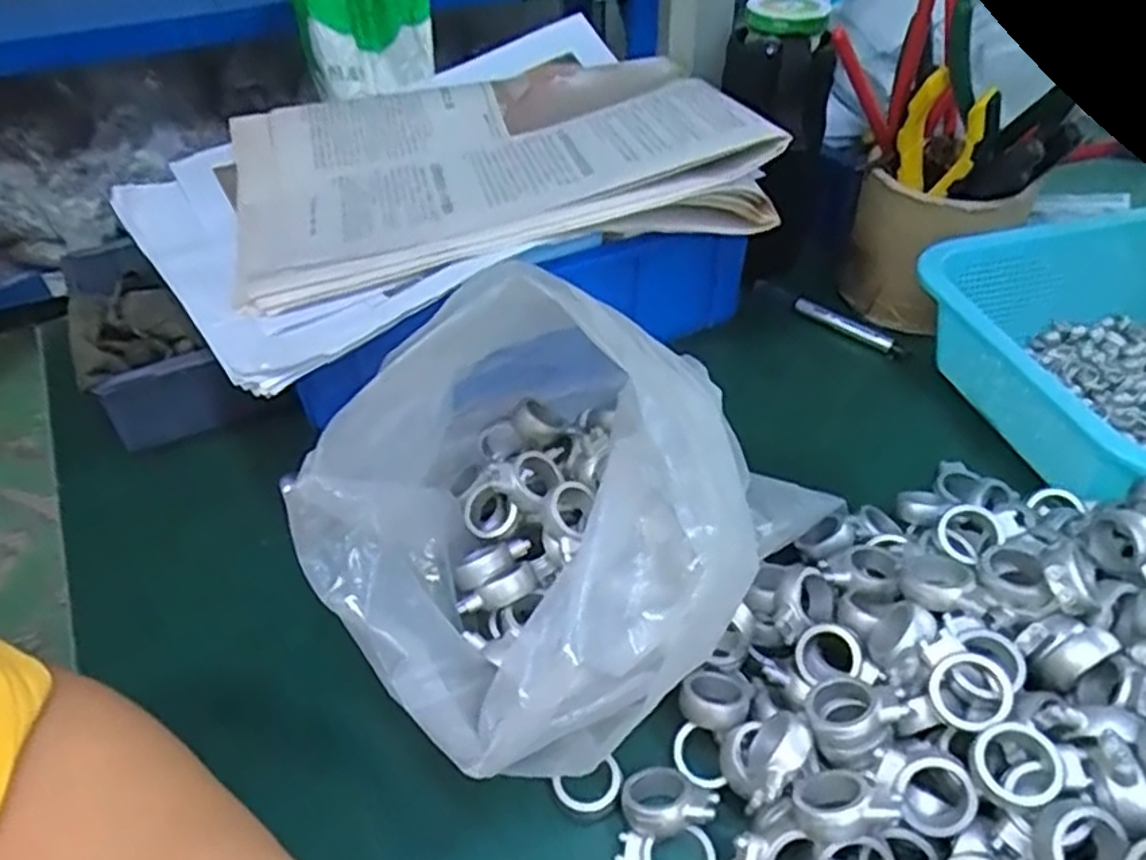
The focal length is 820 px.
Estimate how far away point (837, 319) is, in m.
0.530
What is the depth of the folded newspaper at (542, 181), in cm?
46.8
